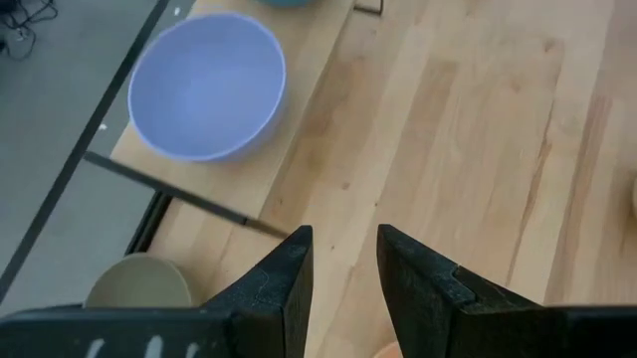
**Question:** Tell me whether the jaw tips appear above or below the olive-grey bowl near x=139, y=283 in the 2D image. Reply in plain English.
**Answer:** The jaw tips appear above the olive-grey bowl near x=139, y=283 in the 2D image.

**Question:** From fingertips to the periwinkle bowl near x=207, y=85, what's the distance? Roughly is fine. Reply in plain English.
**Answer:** 11 inches away.

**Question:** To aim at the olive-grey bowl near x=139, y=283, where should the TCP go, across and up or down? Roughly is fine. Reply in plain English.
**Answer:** Move 10 inches left and 9 inches down to align with the olive-grey bowl near x=139, y=283.

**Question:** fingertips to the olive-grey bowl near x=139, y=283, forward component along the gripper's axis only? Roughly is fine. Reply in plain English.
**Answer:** 11 inches.

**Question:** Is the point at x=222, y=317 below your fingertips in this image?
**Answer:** Yes.

